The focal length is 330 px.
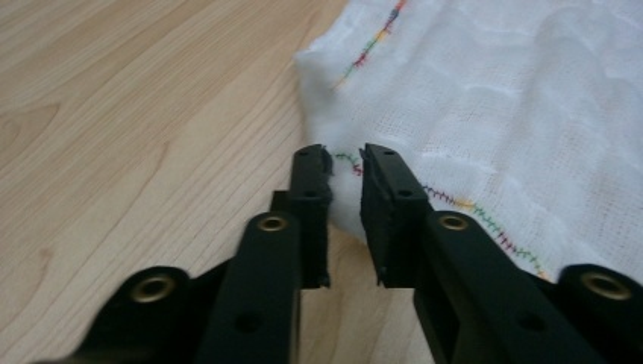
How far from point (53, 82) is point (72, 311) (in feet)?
0.394

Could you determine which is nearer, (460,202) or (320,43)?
(460,202)

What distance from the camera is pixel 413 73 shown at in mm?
170

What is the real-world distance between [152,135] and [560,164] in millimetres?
187

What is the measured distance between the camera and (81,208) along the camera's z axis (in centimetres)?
14.1

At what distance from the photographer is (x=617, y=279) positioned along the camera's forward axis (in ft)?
0.205

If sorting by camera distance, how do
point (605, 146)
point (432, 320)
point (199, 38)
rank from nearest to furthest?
1. point (432, 320)
2. point (605, 146)
3. point (199, 38)

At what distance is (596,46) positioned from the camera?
176 millimetres

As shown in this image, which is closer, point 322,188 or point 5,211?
point 322,188

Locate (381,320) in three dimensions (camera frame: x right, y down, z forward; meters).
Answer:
(0.022, 0.052, 0.123)

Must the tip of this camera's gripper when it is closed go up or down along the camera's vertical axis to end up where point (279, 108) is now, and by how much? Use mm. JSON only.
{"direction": "up", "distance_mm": 39}

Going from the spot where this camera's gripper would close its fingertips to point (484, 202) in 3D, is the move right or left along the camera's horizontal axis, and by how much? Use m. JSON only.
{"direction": "right", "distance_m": 0.054}

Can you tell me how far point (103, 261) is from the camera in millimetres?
131

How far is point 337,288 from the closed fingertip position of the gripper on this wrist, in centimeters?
4.3

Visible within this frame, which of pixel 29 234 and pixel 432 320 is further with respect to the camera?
pixel 29 234

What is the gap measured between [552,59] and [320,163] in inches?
6.02

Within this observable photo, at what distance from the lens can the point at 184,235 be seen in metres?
0.136

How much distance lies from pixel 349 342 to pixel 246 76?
0.135 m

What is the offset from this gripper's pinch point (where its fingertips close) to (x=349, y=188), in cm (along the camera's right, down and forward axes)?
(0.1, 0.1, 1.6)

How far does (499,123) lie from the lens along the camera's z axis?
0.516ft

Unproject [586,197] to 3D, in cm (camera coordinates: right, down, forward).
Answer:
(11.5, 0.7, 14.2)

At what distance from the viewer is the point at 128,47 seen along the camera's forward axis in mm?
181

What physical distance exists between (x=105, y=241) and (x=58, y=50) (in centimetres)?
12.1

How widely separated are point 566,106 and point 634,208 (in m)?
0.054

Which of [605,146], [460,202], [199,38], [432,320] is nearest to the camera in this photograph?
[432,320]

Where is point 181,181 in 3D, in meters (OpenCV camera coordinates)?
(-0.063, 0.000, 0.147)

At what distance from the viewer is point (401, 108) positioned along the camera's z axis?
15.8 cm
